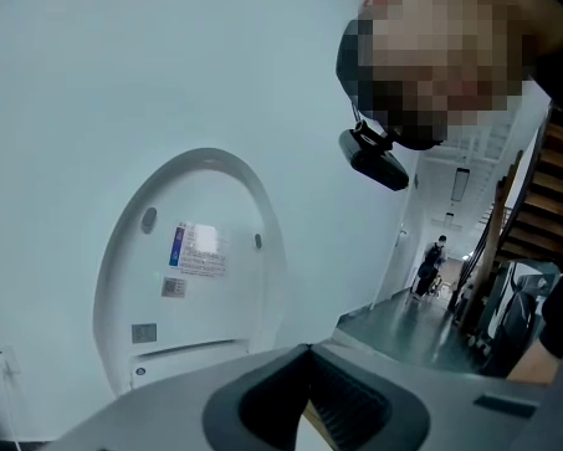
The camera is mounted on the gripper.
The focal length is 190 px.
The scene depth at the spot at pixel 295,281 is 77.9 cm.
The scene depth at the spot at pixel 292,177 is 64.5 cm.
The scene depth at the spot at pixel 201,162 is 39.3 cm.
The scene depth at the spot at pixel 387,290 is 226.1 cm.
The scene depth at the spot at pixel 271,121 is 54.0 cm.
The scene depth at the spot at pixel 247,264 is 47.9 cm.
